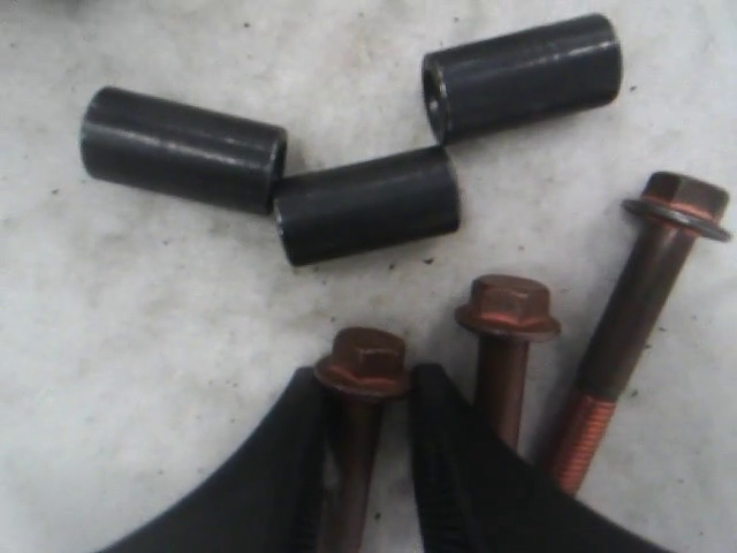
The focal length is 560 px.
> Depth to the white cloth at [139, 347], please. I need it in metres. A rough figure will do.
0.12 metres from the camera.
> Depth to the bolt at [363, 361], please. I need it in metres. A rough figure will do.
0.10 metres from the camera.
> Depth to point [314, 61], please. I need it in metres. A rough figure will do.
0.11 metres from the camera.
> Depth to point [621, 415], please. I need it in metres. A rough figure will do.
0.13 metres from the camera.
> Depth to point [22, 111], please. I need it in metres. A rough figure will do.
0.11 metres from the camera.
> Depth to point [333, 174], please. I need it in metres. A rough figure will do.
0.11 metres from the camera.
